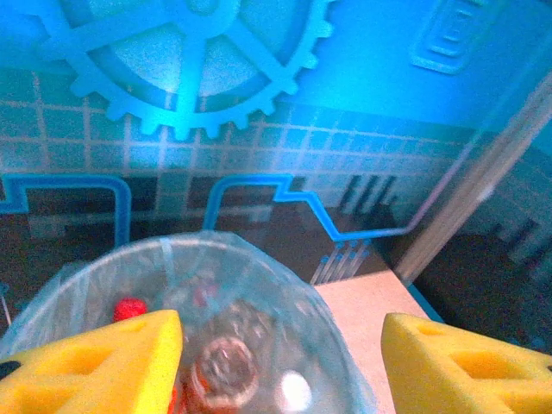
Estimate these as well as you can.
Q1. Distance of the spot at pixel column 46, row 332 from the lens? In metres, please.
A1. Approximately 0.245 m.

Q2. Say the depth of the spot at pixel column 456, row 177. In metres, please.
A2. Approximately 0.680 m.

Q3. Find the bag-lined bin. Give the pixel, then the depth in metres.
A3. column 336, row 346, 0.303 m

